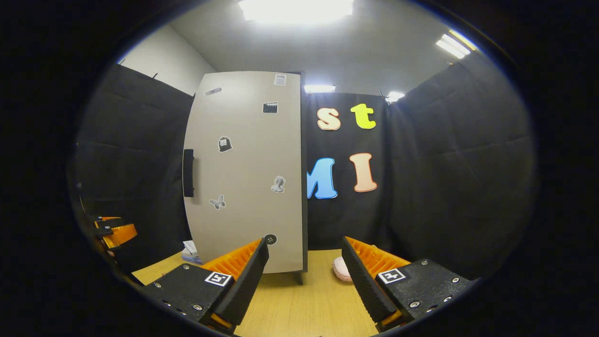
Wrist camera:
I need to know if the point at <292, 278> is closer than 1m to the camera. yep
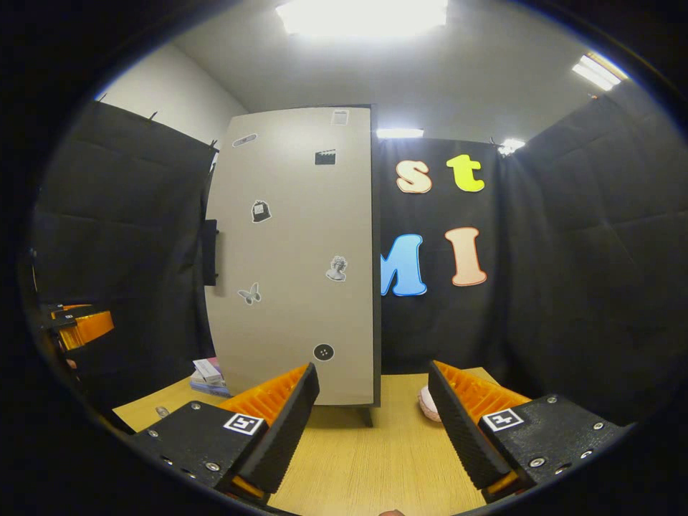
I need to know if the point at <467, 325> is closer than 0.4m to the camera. nope
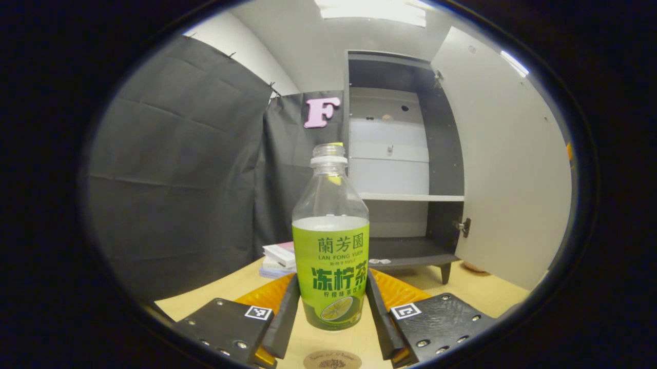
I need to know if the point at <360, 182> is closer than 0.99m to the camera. yep
